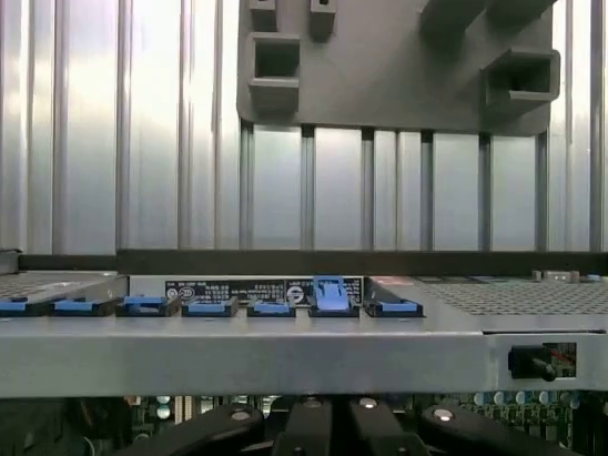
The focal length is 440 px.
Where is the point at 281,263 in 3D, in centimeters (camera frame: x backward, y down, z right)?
(-27.0, 2.2, -1.4)

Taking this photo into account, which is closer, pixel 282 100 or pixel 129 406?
pixel 129 406

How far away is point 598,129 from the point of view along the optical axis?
0.296 m

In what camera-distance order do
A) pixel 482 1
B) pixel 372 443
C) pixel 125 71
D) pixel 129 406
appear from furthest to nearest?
1. pixel 125 71
2. pixel 482 1
3. pixel 129 406
4. pixel 372 443

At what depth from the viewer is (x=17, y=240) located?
0.274 metres

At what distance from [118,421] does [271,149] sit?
17.7 cm

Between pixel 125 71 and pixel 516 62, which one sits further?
pixel 125 71

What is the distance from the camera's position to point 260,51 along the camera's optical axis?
0.245 m

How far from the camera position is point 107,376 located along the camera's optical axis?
11.3 cm

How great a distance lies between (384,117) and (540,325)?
0.189 m

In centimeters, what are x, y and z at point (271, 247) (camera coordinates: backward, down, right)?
(-28.2, 1.3, -2.1)

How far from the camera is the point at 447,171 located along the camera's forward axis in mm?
291

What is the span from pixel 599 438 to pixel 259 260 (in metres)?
0.242

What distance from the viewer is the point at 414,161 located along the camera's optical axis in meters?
0.290

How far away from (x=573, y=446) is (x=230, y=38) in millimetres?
341

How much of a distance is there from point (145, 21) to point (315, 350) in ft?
0.846

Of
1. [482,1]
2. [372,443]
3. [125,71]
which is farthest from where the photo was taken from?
[125,71]

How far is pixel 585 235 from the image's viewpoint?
0.294 meters

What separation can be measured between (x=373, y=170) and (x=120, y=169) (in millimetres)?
163

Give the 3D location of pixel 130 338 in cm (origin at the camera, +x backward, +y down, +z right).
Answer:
(-11.4, 2.9, -4.5)

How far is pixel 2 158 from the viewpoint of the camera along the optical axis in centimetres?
27.7

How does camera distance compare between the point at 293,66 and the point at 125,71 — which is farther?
the point at 125,71

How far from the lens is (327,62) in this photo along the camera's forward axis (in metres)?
0.283
